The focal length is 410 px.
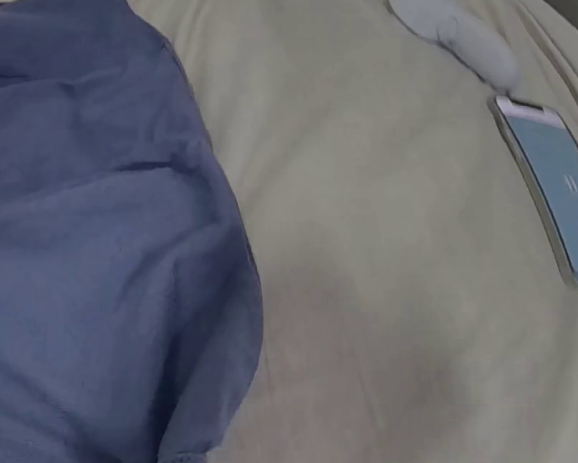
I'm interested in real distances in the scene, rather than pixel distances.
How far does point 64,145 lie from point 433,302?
0.646 feet

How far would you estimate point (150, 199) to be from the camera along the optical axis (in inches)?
6.90

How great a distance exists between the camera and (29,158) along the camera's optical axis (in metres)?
0.184

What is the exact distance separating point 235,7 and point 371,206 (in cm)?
21.3

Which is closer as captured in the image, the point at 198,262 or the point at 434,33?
the point at 198,262

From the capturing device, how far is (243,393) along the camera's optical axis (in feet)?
0.460

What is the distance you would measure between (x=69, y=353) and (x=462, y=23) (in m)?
0.356

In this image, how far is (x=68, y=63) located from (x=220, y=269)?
17.4 cm

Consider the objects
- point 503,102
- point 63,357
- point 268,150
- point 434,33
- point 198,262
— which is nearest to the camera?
point 63,357

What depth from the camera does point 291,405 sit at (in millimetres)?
142

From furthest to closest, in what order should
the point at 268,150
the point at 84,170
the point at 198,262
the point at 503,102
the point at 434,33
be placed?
1. the point at 434,33
2. the point at 503,102
3. the point at 268,150
4. the point at 84,170
5. the point at 198,262

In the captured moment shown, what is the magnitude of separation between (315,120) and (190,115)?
6.9cm

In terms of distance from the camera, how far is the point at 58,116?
20.1 centimetres

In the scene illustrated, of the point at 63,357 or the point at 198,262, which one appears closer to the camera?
the point at 63,357

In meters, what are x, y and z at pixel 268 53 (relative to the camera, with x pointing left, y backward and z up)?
(0.008, -0.267, 0.121)

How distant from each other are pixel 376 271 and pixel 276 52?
0.557 feet

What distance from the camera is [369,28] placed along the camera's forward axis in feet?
1.004

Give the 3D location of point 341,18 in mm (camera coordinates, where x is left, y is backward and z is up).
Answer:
(-51, -309, 171)

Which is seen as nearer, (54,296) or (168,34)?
(54,296)

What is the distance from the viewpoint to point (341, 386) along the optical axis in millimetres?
149

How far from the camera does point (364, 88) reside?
0.837 feet

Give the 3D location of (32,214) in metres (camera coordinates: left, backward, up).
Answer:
(0.112, -0.157, 0.012)

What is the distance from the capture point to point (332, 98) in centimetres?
24.4
